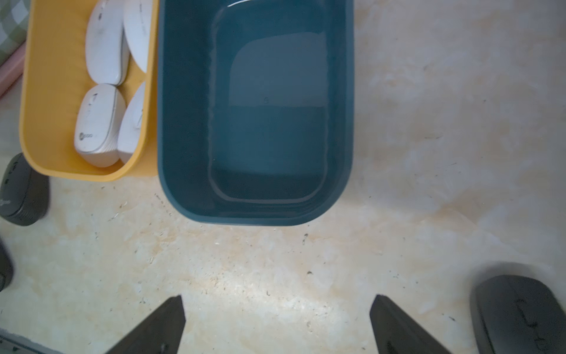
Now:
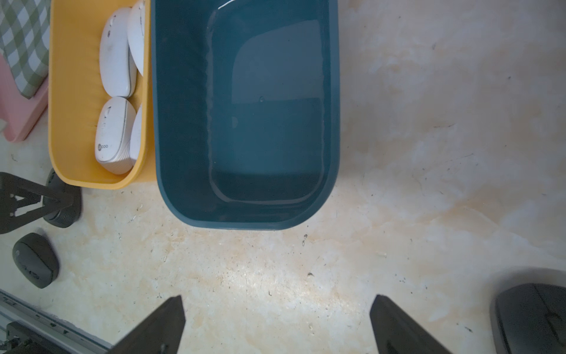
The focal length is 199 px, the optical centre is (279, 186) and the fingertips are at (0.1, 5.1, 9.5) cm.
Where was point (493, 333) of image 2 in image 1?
[472, 321]
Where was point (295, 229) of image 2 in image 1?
[297, 228]
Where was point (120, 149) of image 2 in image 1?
[106, 140]
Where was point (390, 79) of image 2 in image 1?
[387, 92]
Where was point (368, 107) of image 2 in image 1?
[367, 115]
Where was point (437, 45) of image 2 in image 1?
[428, 67]
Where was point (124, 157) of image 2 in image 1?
[111, 149]
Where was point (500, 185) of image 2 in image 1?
[478, 191]
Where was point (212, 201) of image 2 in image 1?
[212, 199]
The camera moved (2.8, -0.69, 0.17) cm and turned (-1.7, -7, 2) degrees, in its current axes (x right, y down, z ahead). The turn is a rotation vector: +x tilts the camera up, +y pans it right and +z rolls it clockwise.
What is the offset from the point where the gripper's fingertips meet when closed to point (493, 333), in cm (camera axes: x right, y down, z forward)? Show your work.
Match in image 1: (472, 321)
Lens distortion: small
Corrected for the turn = (472, 321) rotated by (1.7, 7, -2) degrees = (526, 323)
Parallax in x = 526 - 493 = 33 px
Pixels from centre = 526 - 279 = 247 px
Depth = (focal length * move right - pixels from centre * move ahead) / parallax = (199 * 2.8 - 247 * 0.17) / 33 = (557.2 - 41.99) / 33 = 515.21 / 33 = 15.6 cm
Right of the camera ~ 16.9 cm
Down from the camera ~ 10.8 cm
Offset = (right, down, depth) - fingertips = (16.9, 10.8, 15.6) - (0.1, 5.1, 9.5) = (16.8, 5.7, 6.1) cm
Would closing now pinch that exact spot? no
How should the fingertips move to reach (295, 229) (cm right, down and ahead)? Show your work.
Match in image 1: (297, 228)
Lens distortion: small
Corrected for the turn = (297, 228) rotated by (1.7, 7, -2) degrees = (323, 222)
Parallax in x = 323 - 295 = 28 px
Pixels from centre = 323 - 279 = 44 px
Depth = (focal length * move right - pixels from centre * move ahead) / parallax = (199 * 2.8 - 44 * 0.17) / 28 = (557.2 - 7.48) / 28 = 549.72 / 28 = 19.6 cm
Right of the camera ~ 1.6 cm
Down from the camera ~ 4.0 cm
Offset = (right, down, depth) - fingertips = (1.6, 4.0, 19.6) - (0.1, 5.1, 9.5) = (1.5, -1.1, 10.1) cm
Would closing now pinch that exact spot? no
